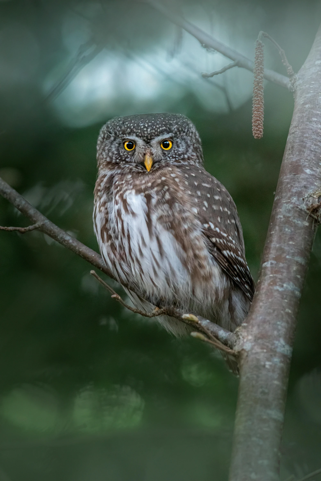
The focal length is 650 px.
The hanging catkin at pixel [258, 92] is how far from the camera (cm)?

41.4 cm

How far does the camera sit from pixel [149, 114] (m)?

0.466 m

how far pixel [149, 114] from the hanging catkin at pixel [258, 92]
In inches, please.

3.4 in

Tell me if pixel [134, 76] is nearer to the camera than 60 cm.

yep

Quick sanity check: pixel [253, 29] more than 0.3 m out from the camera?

yep

